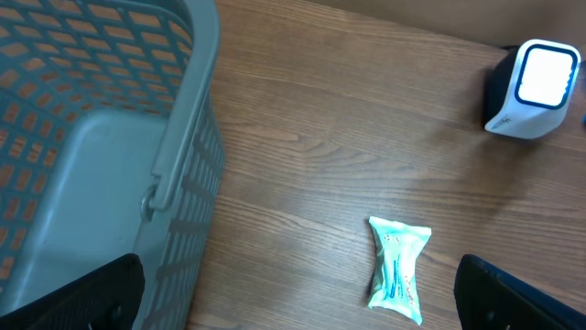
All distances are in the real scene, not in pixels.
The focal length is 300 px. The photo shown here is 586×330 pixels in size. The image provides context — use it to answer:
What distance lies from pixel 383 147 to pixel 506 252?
0.239 m

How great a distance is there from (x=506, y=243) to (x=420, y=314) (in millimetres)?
179

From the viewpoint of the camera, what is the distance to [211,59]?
0.189 m

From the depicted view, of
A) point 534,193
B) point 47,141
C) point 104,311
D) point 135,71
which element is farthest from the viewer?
point 534,193

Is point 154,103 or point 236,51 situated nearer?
point 154,103

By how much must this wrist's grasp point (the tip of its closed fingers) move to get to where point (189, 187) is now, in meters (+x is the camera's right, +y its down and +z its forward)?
(-0.093, -0.015, 0.170)

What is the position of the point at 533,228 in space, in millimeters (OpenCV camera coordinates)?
(363, 95, 447)

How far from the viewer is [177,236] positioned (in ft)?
0.832

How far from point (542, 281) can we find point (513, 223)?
88 mm

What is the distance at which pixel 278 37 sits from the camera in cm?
52.1

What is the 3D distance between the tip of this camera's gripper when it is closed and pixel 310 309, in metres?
0.360

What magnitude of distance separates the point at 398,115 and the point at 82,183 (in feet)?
1.652

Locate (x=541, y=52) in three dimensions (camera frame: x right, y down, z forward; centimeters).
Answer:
(35.4, -16.3, 42.1)

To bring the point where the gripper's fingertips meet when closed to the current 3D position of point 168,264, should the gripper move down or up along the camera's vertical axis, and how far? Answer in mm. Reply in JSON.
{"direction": "down", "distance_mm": 46}

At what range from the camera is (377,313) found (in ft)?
1.359

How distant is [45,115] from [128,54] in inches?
7.61

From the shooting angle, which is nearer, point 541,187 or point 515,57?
point 515,57

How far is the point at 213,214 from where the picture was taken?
1.449 feet

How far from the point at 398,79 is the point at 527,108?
7.50 inches

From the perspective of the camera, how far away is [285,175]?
18.12 inches

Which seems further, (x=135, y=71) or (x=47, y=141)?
(x=47, y=141)

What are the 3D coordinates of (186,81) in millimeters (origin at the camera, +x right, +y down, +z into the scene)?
(-68, -53, 186)

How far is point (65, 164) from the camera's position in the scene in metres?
0.442

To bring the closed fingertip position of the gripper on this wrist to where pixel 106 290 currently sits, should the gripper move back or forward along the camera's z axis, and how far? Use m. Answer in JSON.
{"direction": "back", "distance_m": 0.018}

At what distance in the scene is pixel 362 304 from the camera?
0.417 m

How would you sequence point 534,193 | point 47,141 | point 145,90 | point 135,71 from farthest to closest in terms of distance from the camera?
point 534,193
point 47,141
point 145,90
point 135,71

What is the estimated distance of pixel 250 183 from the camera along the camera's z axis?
45.6cm
